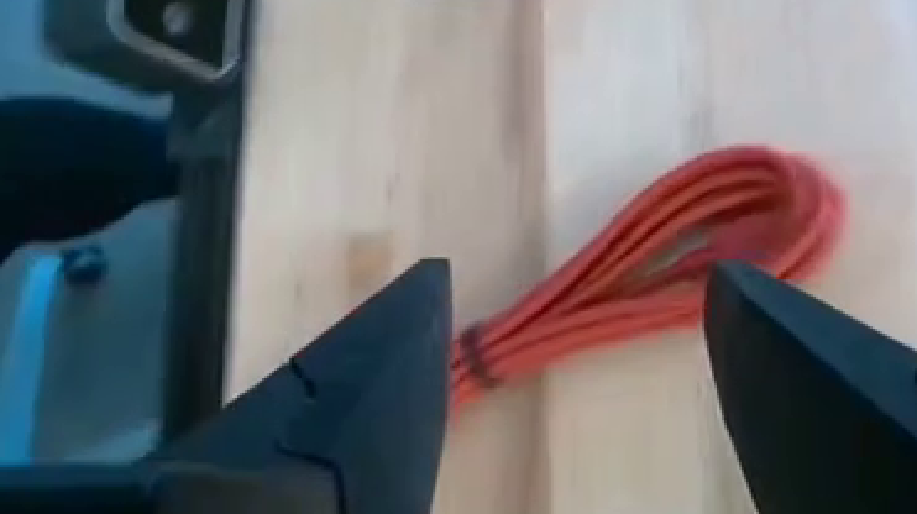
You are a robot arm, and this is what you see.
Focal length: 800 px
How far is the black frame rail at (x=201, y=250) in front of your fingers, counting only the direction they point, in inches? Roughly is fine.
5 inches
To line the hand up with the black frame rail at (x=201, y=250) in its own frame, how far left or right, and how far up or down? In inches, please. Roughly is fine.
Left by 4 inches; down by 2 inches
